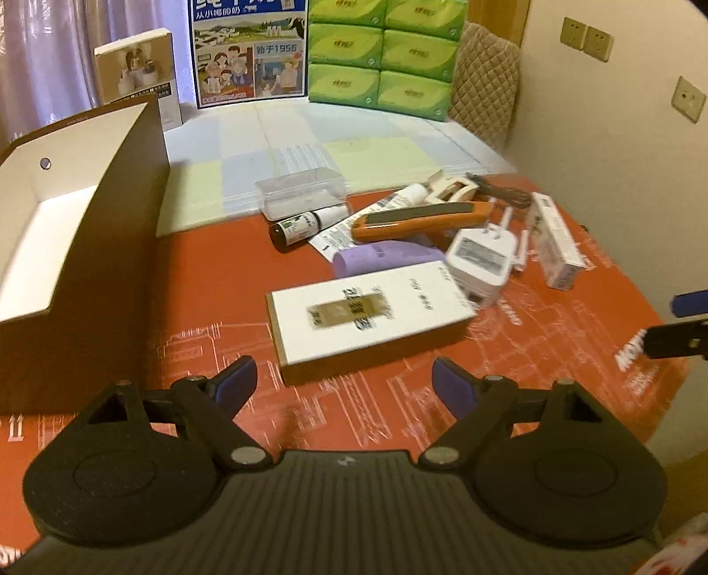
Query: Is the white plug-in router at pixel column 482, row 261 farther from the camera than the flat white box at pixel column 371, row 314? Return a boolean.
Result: True
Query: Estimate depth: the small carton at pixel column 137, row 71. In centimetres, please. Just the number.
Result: 36.8
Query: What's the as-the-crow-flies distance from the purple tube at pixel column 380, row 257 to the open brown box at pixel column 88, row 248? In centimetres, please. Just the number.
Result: 22.2
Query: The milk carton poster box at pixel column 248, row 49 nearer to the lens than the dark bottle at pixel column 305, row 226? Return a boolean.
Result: False
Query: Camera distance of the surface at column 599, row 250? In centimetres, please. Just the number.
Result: 35.2
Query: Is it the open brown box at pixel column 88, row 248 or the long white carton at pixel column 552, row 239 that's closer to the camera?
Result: open brown box
